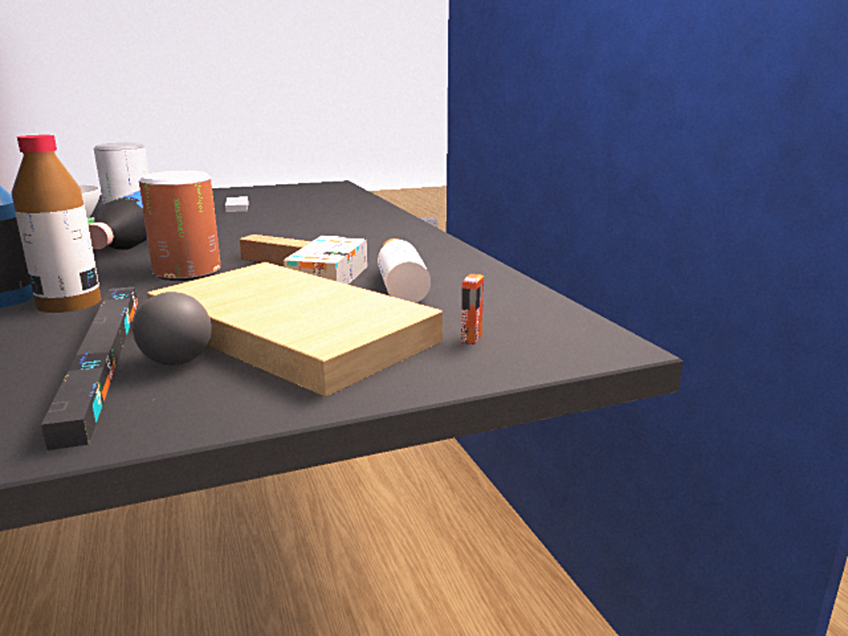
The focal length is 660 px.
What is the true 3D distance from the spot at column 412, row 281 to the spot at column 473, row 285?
About 12 cm.
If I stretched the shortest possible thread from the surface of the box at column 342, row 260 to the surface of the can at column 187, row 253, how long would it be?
About 10 cm.
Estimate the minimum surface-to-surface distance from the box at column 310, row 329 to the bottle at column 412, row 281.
About 4 cm.
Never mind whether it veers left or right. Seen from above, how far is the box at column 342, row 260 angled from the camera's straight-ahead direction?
About 12 degrees.
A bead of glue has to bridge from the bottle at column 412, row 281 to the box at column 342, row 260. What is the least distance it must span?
About 2 cm.
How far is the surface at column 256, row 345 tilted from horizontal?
About 90 degrees.
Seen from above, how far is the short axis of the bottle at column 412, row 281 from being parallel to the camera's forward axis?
About 81 degrees.
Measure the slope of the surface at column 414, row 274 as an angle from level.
About 90 degrees.
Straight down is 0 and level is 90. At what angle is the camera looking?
About 70 degrees.
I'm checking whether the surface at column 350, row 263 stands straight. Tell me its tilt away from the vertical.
About 1 degree.
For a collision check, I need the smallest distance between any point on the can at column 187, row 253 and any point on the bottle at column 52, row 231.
About 7 cm.
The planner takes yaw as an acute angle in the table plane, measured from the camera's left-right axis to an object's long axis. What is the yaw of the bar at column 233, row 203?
About 77 degrees.
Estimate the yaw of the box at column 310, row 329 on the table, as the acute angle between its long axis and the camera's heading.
About 50 degrees.
